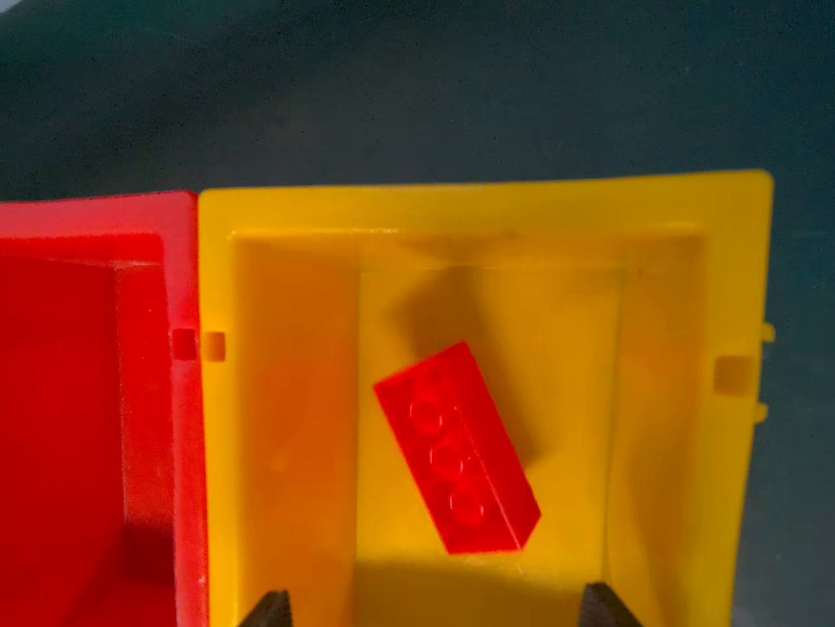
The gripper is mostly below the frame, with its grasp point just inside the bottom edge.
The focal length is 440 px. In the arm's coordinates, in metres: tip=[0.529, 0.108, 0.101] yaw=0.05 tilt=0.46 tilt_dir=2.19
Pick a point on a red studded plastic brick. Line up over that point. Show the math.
Red studded plastic brick: at (440, 410)
Spot straight below the gripper: (446, 532)
Offset right in the picture ≈ -0.002 m
Offset up in the picture ≈ 0.035 m
Picture right, in the arm's axes = (cos(yaw), sin(yaw)) = (cos(0.05), sin(0.05)) = (0.999, 0.050)
Picture up, in the arm's axes = (-sin(yaw), cos(yaw)) = (-0.050, 0.999)
Move = offset right × picture right + offset up × picture up = -0.002 × (0.999, 0.050) + 0.035 × (-0.050, 0.999) = (-0.004, 0.035) m
Goal = tip + move = (0.529, 0.108) + (-0.004, 0.035) = (0.525, 0.143) m
Distance to move = √((-0.004)² + 0.035²) = 0.035 m
Already lined up (within 0.02 m)? 0.035 ≥ 0.02, so no
